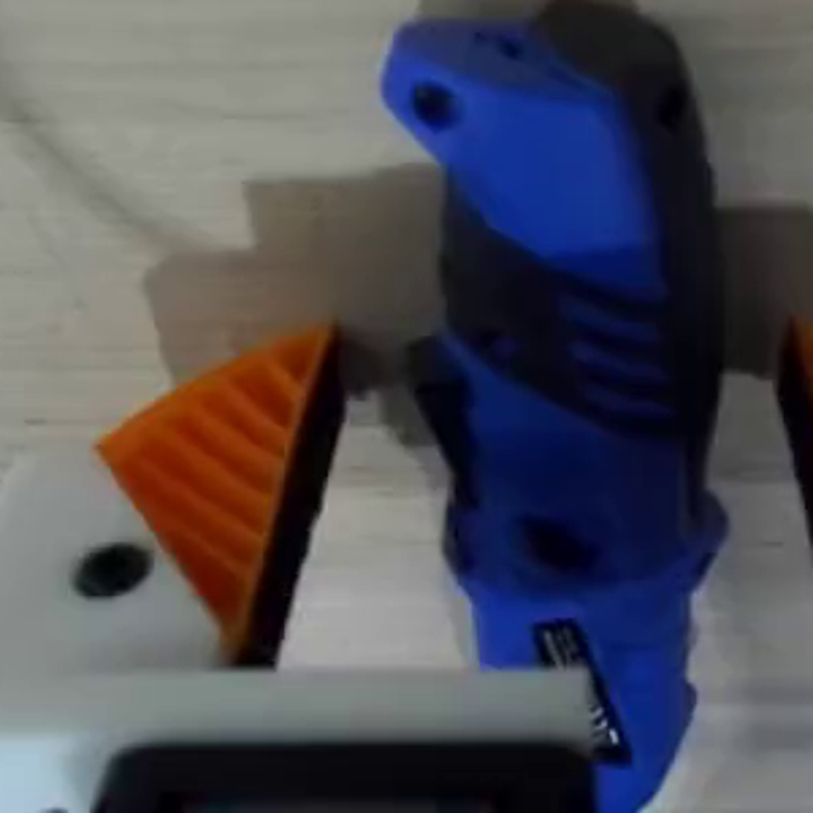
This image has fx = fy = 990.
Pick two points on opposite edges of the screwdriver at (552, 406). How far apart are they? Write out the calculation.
Real size ≈ 5.2 cm
Edge pixels: (420, 414), (718, 397)
Size in pixels = √((718 - 420)² + (414 - 397)²) = 298 px
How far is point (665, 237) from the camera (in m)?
0.149
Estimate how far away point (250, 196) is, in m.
0.180
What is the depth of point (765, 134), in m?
0.175
